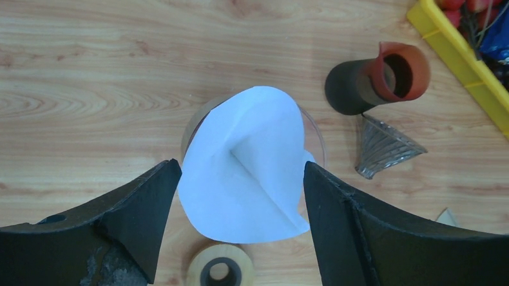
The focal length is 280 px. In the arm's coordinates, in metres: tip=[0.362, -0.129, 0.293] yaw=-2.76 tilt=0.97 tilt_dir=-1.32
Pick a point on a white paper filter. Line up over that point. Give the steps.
White paper filter: pixel (246, 157)
Spot straight below the gripper: (228, 163)
Gap right in the picture ~ 0.011 m
Gap up in the picture ~ 0.004 m
Picture right, in the arm's axes = (cos(yaw), sin(yaw)) = (cos(-2.76), sin(-2.76)) = (-0.928, -0.372)
Picture up, in the arm's axes = (-sin(yaw), cos(yaw)) = (0.372, -0.928)
Move = gap right * picture right + gap up * picture up = 0.011 * (-0.928, -0.372) + 0.004 * (0.372, -0.928) = (-0.009, -0.008) m
New position = tip + move = (0.362, -0.129) + (-0.009, -0.008) = (0.353, -0.137) m
Length of the move = sqrt((-0.009)**2 + (-0.008)**2) = 0.012 m
Lined up already (within 0.02 m)? 0.012 < 0.02, so yes
